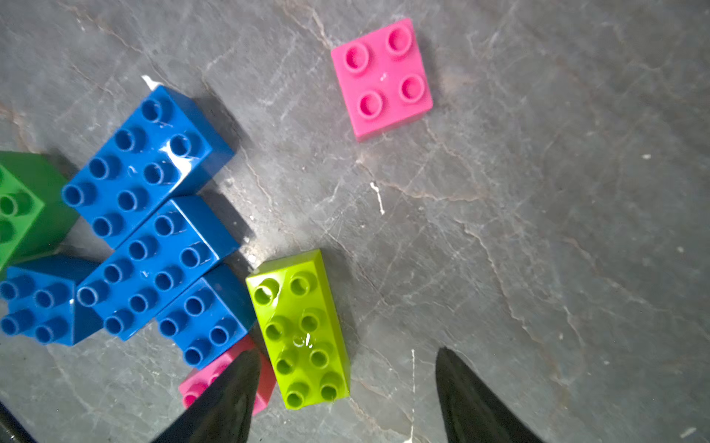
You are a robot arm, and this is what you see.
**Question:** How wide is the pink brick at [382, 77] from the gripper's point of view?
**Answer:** roughly 3.3 centimeters

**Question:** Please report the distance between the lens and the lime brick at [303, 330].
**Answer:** roughly 10.7 centimeters

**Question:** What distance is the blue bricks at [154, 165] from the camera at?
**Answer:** roughly 9.9 centimeters

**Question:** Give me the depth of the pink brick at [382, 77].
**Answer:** roughly 9.6 centimeters

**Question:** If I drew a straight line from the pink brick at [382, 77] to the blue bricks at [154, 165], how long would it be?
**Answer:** roughly 9.5 centimeters

